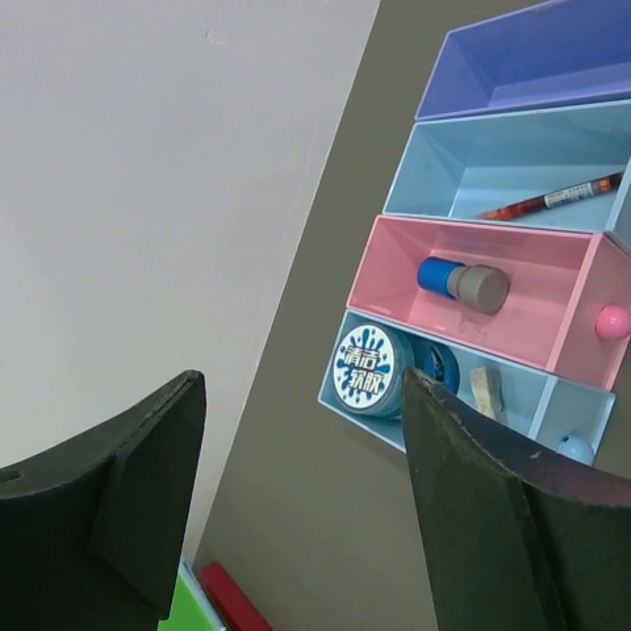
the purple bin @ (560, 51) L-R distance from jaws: Right 18.1 cm.
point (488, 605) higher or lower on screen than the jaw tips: Lower.
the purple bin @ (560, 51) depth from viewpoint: 35.6 cm.
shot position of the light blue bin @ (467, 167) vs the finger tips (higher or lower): Higher.
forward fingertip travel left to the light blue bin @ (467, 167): 28.6 cm.
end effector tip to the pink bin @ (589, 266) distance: 18.5 cm.
